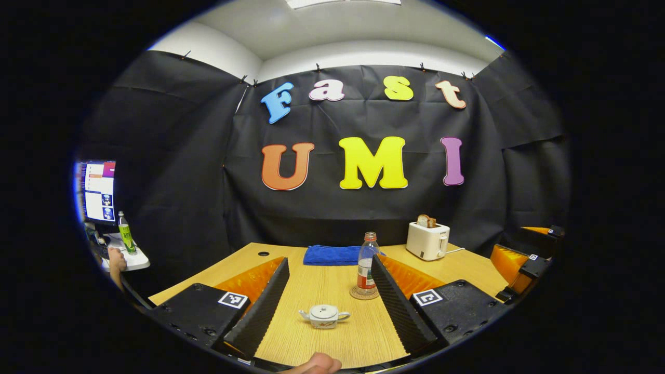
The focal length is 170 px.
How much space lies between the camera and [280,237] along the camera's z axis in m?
0.819

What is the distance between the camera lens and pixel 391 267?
11.4cm

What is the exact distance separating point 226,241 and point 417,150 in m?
1.221

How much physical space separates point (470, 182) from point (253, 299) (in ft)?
3.348

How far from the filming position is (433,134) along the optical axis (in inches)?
28.85

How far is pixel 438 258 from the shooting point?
523mm

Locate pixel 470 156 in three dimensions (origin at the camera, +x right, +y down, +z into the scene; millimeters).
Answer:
(778, -216, 663)

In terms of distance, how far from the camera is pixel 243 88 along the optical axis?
2.967ft

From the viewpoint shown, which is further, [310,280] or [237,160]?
[237,160]

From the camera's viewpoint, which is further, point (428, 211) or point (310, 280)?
point (428, 211)

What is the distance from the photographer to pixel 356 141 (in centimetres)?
80.7

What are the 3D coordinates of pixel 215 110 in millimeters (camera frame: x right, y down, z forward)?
(-725, -571, 741)

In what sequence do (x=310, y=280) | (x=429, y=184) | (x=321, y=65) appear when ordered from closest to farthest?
1. (x=310, y=280)
2. (x=429, y=184)
3. (x=321, y=65)

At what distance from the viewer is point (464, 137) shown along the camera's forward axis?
2.193 feet

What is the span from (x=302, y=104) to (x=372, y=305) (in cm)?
114.2

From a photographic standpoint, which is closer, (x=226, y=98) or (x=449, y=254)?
(x=449, y=254)

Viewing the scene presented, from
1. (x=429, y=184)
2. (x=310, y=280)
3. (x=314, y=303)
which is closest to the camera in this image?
(x=314, y=303)

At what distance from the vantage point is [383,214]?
29.83 inches

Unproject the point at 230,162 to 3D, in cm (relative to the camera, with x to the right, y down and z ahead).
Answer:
(-59.6, -18.9, 85.0)

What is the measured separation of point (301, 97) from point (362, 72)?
474mm

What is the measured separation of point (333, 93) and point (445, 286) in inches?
42.51

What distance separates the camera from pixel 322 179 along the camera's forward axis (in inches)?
32.17

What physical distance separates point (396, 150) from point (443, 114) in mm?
442
